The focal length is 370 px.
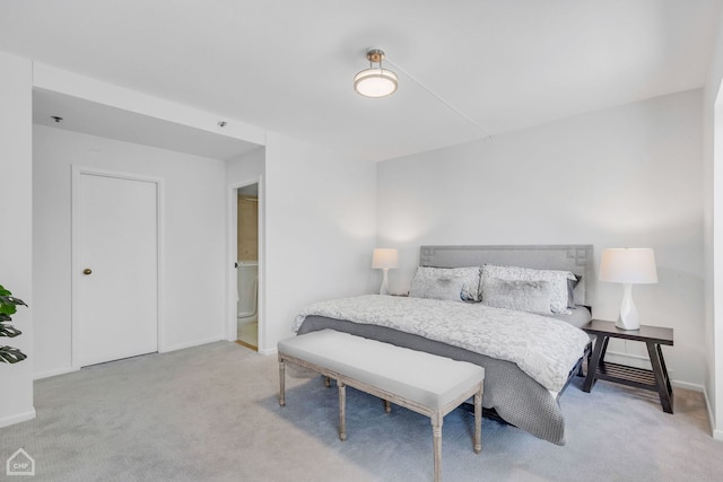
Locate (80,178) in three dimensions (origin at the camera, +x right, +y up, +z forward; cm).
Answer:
(-275, 61, 359)

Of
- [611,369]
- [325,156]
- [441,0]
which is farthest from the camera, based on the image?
[325,156]

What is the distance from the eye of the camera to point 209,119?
3523 millimetres

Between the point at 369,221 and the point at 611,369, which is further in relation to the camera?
the point at 369,221

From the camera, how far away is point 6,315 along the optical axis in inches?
83.8

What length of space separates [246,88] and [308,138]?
53.5 inches

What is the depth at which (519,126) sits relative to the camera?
3910 mm

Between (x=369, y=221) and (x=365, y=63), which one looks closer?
(x=365, y=63)

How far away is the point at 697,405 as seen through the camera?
269cm

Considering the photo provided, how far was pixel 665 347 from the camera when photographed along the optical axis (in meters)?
3.13

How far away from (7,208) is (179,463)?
2004mm

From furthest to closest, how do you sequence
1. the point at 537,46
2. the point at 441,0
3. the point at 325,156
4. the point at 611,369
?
the point at 325,156 > the point at 611,369 > the point at 537,46 > the point at 441,0

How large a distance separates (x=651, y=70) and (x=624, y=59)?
354mm

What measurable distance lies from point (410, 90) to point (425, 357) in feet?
6.84

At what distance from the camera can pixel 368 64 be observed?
2582 mm

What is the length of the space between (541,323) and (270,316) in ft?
8.86

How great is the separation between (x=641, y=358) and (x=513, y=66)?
9.04ft

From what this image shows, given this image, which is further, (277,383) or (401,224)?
(401,224)

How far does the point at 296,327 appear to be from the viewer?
11.7 ft

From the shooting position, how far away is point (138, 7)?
1977 mm

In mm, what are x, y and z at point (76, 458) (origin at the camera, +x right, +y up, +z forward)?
(-1606, -1227, 2059)

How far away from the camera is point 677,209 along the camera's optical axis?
306 centimetres

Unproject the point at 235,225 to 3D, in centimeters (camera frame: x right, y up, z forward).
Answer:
(-160, 20, 463)
